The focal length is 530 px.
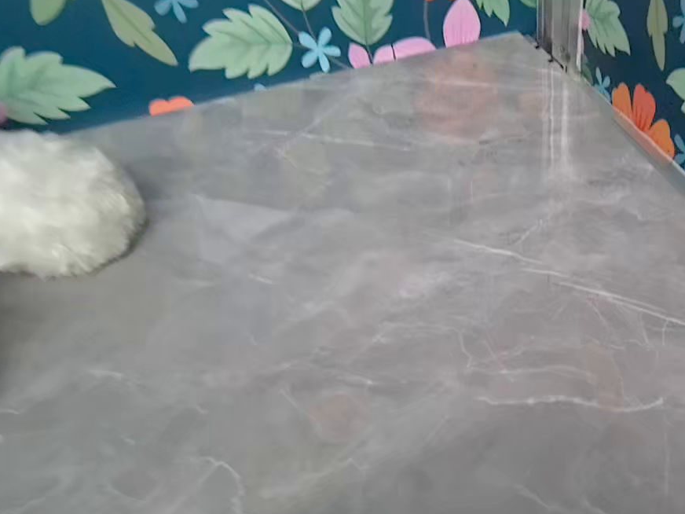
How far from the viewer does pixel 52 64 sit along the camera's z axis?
47.4 cm

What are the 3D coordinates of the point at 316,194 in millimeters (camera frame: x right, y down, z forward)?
(-12, -37, 378)

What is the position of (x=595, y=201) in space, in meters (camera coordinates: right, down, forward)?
(0.160, -0.036, 0.316)

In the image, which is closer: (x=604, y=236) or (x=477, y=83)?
(x=604, y=236)

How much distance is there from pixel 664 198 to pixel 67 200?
338 millimetres

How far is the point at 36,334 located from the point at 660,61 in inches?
17.06

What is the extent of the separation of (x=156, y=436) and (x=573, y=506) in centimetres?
18.7

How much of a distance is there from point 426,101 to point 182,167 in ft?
0.597

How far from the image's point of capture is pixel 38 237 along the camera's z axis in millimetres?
338

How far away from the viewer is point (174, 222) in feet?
1.265

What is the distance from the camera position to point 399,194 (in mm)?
358

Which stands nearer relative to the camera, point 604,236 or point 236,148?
point 604,236

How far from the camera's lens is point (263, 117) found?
0.465 meters

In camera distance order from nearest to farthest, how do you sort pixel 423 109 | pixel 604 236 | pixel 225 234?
pixel 604 236
pixel 225 234
pixel 423 109

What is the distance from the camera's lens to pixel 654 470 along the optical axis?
18.7 centimetres

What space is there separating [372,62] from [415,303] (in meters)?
0.275

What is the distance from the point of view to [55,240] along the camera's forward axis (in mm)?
341

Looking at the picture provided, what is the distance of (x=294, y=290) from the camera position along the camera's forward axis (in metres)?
0.316

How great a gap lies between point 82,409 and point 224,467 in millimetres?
80

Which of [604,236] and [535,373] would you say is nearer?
[535,373]

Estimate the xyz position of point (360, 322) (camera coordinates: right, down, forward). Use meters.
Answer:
(0.012, 0.032, 0.287)

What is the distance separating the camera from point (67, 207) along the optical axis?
33.6cm

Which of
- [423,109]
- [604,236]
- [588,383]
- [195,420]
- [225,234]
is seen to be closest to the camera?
[588,383]
